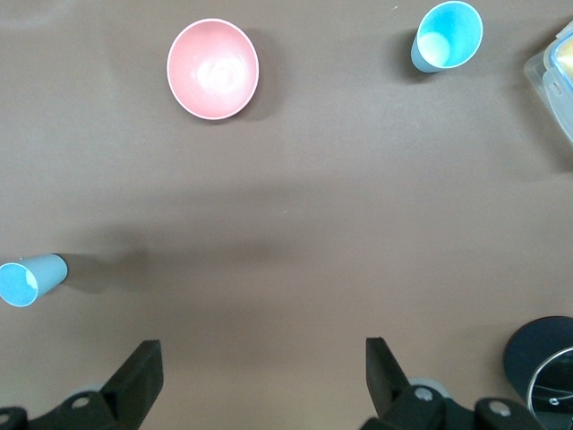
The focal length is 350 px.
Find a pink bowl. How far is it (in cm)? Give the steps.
Position in the image: (211, 60)
Endpoints: (213, 19), (213, 119)
Apparent size = 119 − 19 = 100 px
Physical size ≈ 13.6 cm
Distance from the camera = focal length × physical size ÷ apparent size = 350 × 13.6 ÷ 100 = 47.6 cm
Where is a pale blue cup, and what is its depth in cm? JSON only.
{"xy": [450, 30], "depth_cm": 46.9}
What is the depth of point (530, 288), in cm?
54.7
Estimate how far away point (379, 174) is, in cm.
53.9
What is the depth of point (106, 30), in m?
0.54
